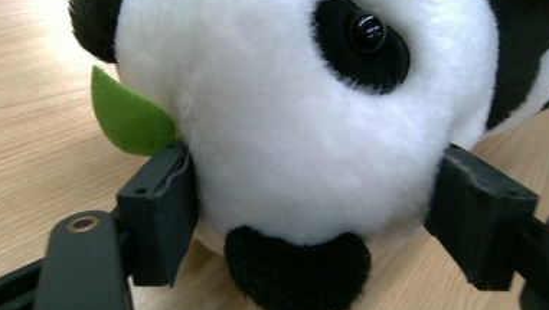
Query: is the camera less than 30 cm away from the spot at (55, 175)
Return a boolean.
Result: true
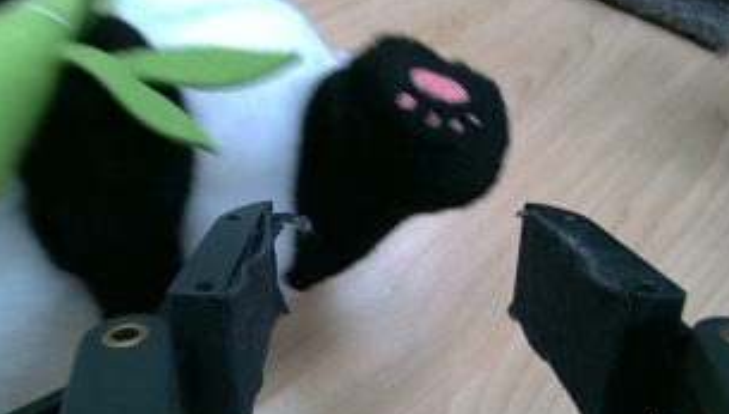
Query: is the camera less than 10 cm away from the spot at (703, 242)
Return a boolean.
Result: false
